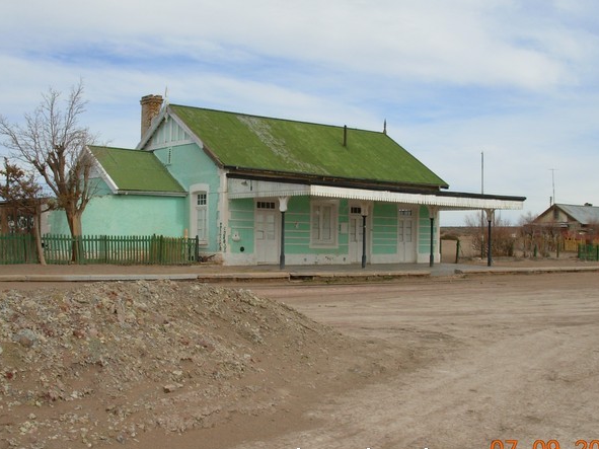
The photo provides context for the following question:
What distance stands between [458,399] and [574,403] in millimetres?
1227

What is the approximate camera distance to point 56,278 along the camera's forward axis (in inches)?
772

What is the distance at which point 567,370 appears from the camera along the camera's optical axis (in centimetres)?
983

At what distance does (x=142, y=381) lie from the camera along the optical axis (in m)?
7.05

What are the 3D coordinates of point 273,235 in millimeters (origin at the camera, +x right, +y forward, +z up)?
(-1057, 29531, -447)

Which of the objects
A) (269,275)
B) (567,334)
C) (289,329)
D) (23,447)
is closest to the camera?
(23,447)

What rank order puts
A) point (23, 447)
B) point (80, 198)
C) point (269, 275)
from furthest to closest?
point (80, 198) → point (269, 275) → point (23, 447)

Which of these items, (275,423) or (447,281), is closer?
(275,423)

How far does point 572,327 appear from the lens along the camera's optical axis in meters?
14.0

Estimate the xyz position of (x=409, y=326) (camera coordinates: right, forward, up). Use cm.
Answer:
(203, 1354, -188)

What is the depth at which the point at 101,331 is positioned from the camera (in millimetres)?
7521

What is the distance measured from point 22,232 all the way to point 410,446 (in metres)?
21.7

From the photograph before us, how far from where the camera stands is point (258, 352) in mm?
9069

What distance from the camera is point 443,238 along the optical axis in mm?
38366

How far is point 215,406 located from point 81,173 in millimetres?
23813

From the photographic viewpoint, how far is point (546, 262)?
136ft

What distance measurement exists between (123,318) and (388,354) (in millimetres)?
4091

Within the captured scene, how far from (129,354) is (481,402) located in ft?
12.4

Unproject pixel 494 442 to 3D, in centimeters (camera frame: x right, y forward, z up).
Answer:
(172, 650, -192)

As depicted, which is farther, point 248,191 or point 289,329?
point 248,191

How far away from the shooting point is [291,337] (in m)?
9.83

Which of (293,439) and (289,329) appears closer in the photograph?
(293,439)

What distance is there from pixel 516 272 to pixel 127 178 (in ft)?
54.5
